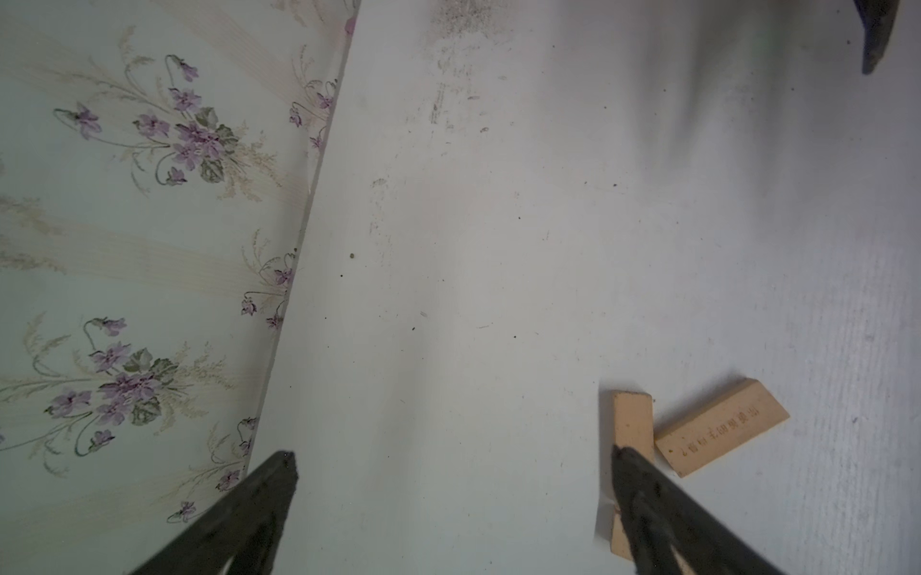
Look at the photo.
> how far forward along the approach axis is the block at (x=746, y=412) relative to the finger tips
86 millimetres along the approach axis.
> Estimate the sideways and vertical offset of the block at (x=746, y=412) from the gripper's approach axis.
It's 185 millimetres to the right and 74 millimetres down in the gripper's frame.
